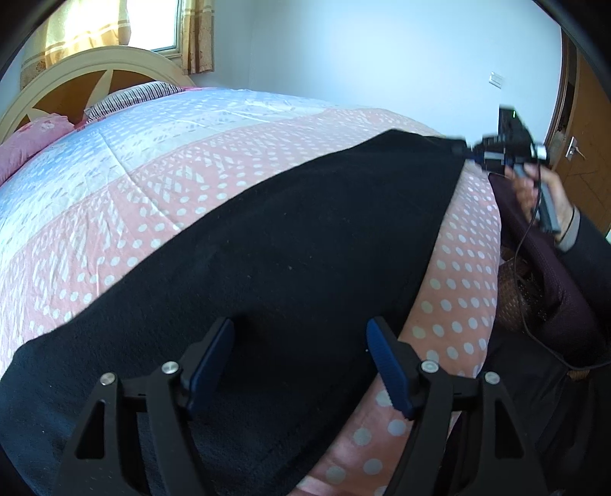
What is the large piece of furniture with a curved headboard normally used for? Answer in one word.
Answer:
sleeping
Find the distance between point (148, 240) and the camera. (in centimetres)
Answer:
It's about 17 centimetres away.
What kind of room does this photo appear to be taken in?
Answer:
a bedroom
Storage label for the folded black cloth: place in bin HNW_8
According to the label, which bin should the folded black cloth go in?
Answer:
bin HNW_8
is point (389, 101) further away than 200 centimetres from cam
(yes/no)
Answer:
no
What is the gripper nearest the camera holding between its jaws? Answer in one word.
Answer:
nothing
